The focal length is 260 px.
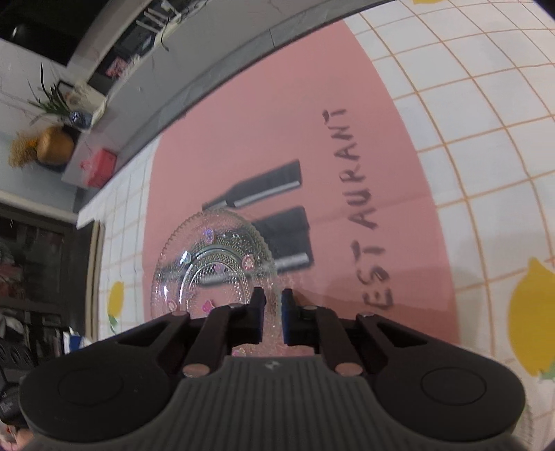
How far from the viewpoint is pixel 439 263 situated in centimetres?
12.1

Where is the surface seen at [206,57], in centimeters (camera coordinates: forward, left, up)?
(104.1, 33.6, 87.2)

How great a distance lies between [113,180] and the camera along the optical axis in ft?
1.361

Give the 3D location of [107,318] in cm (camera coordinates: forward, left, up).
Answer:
(32.0, 25.2, -12.8)

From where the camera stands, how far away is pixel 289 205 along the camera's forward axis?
183 millimetres

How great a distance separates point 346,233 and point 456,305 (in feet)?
0.262

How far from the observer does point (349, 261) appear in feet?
0.494

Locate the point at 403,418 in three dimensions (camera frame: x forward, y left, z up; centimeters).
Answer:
(3.7, -2.6, -3.7)

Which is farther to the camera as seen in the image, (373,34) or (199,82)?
(199,82)

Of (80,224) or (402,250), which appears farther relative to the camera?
(80,224)

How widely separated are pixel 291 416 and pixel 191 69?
1435 mm

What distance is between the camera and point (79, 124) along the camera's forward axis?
1.288 meters

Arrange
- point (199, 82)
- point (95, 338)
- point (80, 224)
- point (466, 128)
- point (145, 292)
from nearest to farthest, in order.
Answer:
point (466, 128) < point (145, 292) < point (95, 338) < point (80, 224) < point (199, 82)

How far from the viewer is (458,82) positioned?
12.5cm

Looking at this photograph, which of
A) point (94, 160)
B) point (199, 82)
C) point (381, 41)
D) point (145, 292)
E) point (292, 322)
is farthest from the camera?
point (94, 160)

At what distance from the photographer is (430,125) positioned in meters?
0.135

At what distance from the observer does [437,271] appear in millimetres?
121

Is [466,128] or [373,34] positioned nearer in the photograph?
[466,128]

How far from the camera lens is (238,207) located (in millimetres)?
204

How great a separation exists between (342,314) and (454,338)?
0.069 m

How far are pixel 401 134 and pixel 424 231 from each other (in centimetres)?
6.6

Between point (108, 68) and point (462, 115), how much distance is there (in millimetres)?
1849
